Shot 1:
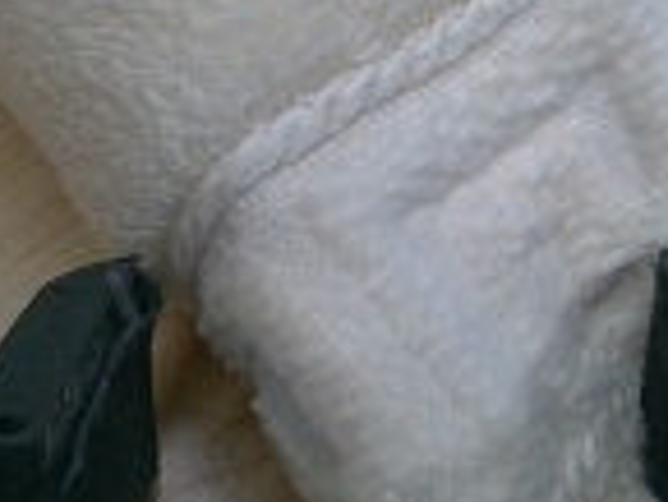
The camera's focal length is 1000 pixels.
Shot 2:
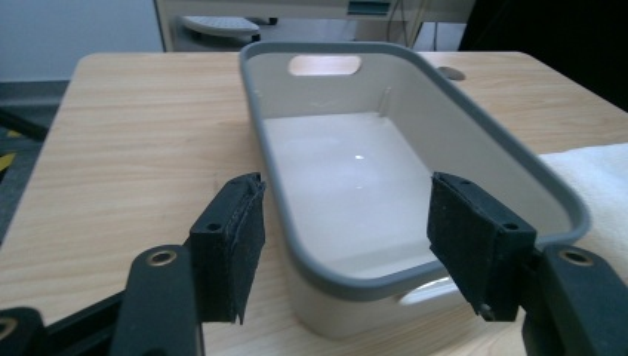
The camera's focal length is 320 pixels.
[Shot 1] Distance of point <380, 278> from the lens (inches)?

3.6

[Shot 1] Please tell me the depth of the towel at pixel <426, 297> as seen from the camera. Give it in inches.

3.7

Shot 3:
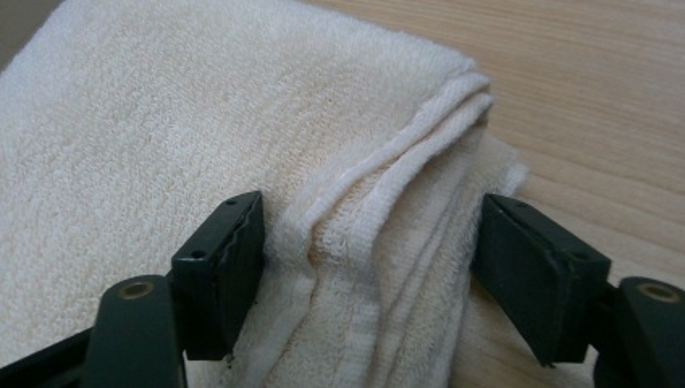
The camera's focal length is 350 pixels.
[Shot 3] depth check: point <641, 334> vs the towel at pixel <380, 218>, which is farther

towel at pixel <380, 218>

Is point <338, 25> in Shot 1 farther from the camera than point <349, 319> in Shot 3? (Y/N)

Y

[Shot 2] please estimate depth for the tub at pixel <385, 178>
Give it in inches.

12.7

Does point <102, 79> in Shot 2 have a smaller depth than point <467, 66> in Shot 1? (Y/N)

N

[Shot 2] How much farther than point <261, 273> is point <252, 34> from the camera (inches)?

60.8

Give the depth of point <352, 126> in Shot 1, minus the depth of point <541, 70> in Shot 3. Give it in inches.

-1.4

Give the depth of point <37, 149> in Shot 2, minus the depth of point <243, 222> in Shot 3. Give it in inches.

39.9

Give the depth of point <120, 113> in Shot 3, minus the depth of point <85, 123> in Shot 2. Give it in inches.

-9.4

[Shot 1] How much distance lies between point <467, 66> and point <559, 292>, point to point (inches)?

0.9

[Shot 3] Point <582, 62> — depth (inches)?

5.0

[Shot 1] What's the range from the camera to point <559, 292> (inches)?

3.9

